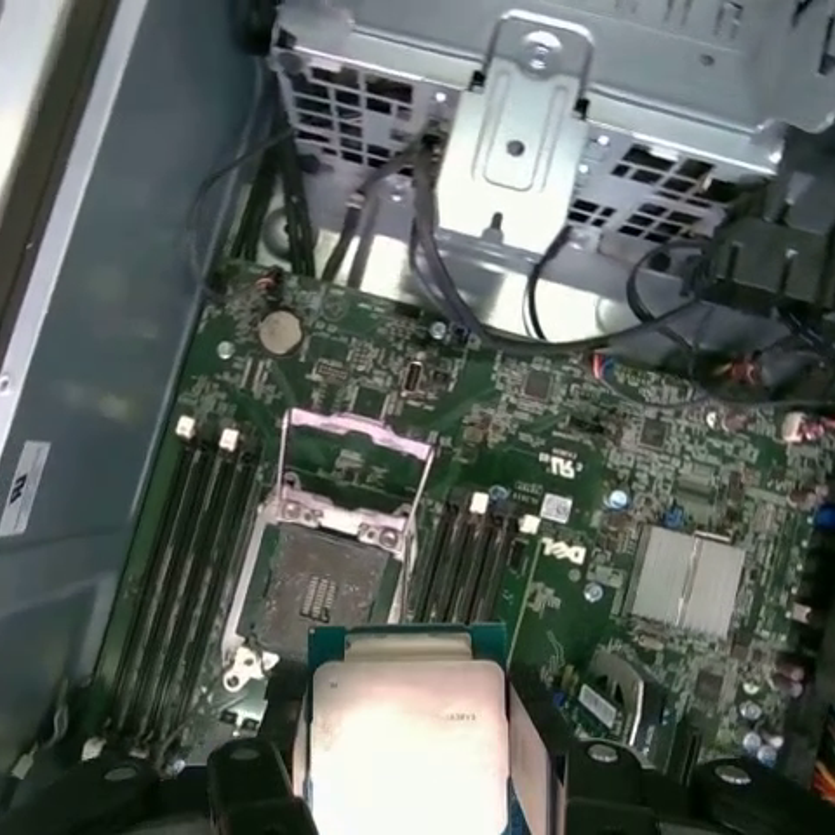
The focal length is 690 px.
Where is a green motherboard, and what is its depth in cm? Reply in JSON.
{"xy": [634, 534], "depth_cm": 31.8}
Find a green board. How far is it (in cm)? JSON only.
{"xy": [529, 434], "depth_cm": 32.2}
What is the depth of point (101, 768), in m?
0.104
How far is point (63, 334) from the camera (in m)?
0.200
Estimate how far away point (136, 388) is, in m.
0.282
